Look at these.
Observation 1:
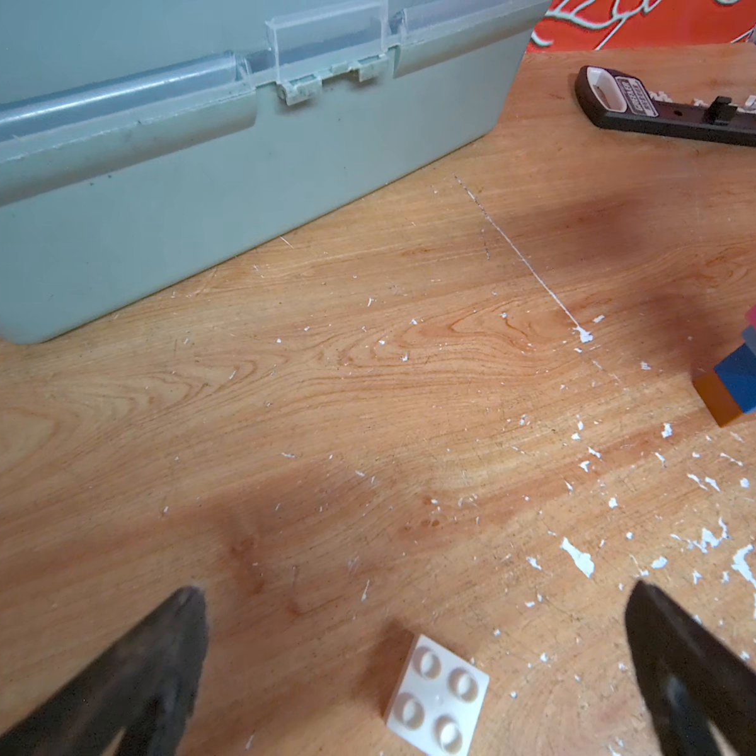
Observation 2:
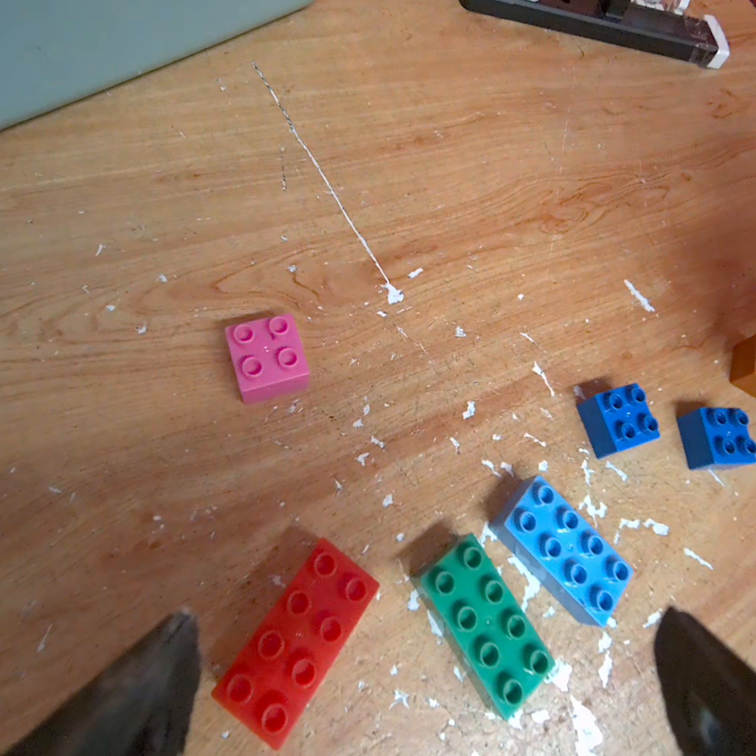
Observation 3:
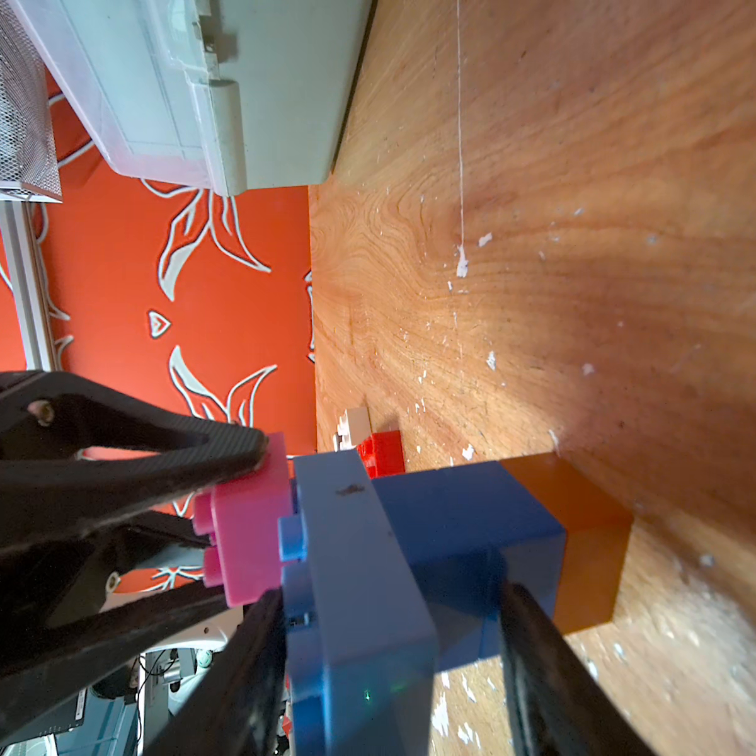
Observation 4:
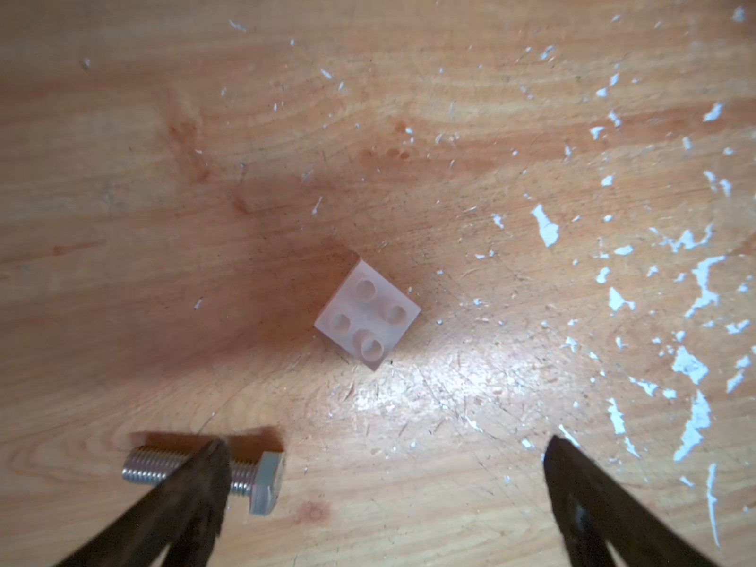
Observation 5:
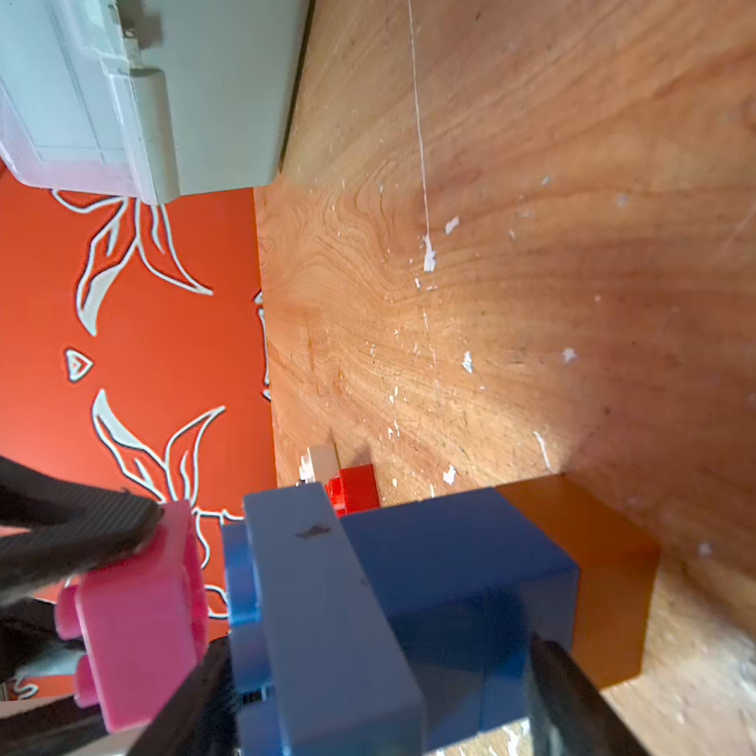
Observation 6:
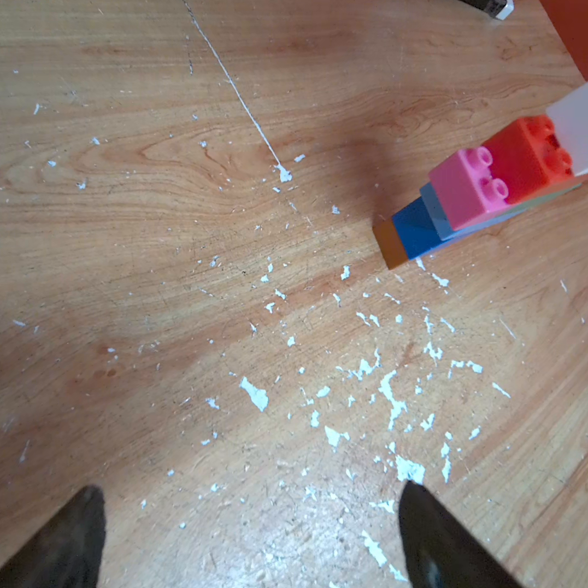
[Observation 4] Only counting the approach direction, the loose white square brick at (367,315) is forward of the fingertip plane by 4.7 cm.
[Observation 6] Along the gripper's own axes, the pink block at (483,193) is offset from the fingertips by 11.4 cm to the right, 4.8 cm up and 11.7 cm forward.
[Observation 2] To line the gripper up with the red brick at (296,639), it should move 4.9 cm to the left and 8.1 cm down.
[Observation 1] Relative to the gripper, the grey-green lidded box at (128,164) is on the left.
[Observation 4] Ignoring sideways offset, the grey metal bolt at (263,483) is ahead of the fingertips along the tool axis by 2.0 cm.
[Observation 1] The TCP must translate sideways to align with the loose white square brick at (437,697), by 1.0 cm to the right.
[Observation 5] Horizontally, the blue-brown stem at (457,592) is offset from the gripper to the right.
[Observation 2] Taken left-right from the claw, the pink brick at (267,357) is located 7.2 cm to the left.
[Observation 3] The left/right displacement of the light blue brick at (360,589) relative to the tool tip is 0.7 cm to the left.
